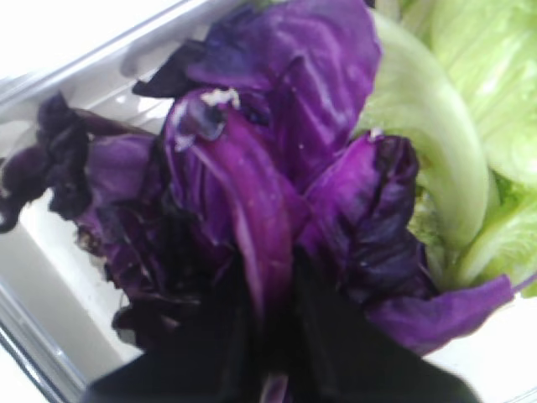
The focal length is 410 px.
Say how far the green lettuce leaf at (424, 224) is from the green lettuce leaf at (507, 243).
roughly 0.9 inches

